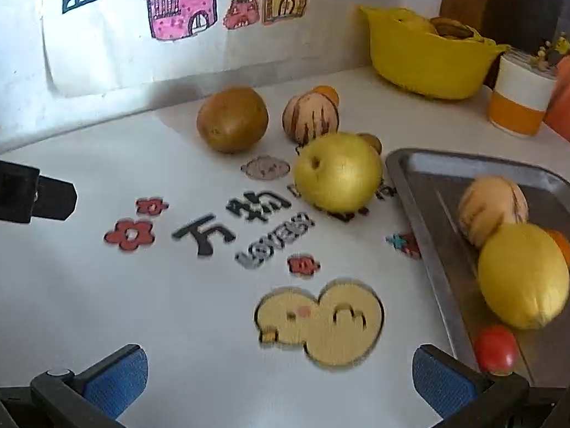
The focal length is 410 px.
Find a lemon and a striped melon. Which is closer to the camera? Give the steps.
Lemon: pixel (522, 276), depth ≈ 18.6 cm
Striped melon: pixel (310, 116), depth ≈ 33.1 cm
Compare the depths: 18.6 < 33.1
Closer: lemon
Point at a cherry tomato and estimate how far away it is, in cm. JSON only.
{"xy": [497, 350], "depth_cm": 17.4}
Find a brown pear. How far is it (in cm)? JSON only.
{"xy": [231, 119], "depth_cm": 30.0}
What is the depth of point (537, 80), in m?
0.406
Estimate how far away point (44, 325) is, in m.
0.177
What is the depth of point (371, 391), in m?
0.174
